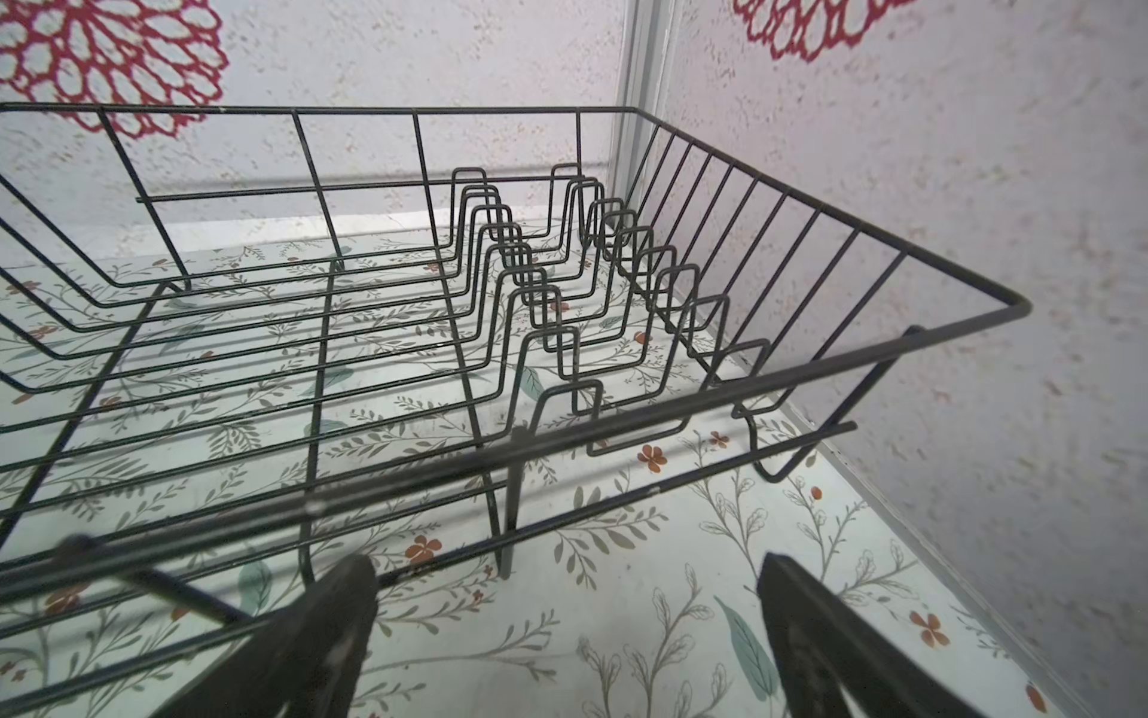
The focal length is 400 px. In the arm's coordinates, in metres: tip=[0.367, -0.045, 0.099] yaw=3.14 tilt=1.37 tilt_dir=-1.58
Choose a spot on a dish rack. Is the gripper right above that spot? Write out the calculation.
Dish rack: pixel (640, 355)
Spot straight below the gripper: (557, 696)
Offset right in the image ~ 0.059 m
Offset up in the image ~ 0.188 m
Image right, in the arm's axes = (cos(yaw), sin(yaw)) = (cos(3.14), sin(3.14)) = (-1.000, 0.002)
Image up, in the arm's axes = (-sin(yaw), cos(yaw)) = (-0.002, -1.000)
Move = offset right * image right + offset up * image up = 0.059 * (-1.000, 0.002) + 0.188 * (-0.002, -1.000) = (-0.059, -0.188) m
Goal = tip + move = (0.367, -0.045) + (-0.059, -0.188) = (0.308, -0.233) m
Length of the move = sqrt((-0.059)**2 + (-0.188)**2) = 0.197 m
Lined up (within 0.02 m)? 0.197 >= 0.02, so no
